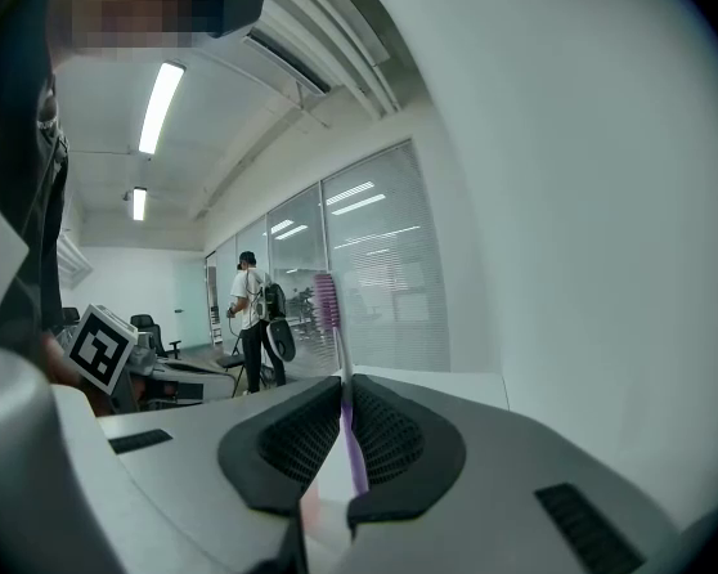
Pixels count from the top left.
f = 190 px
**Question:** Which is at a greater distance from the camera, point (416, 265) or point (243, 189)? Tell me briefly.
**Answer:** Point (243, 189), by depth.

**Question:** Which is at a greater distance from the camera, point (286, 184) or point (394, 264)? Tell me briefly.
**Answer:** Point (286, 184), by depth.

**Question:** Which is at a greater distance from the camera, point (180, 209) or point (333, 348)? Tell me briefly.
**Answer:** Point (180, 209), by depth.

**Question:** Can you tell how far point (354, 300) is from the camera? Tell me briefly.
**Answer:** Roughly 1.88 metres.

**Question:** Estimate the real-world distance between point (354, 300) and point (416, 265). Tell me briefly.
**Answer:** Looks like 0.68 metres.

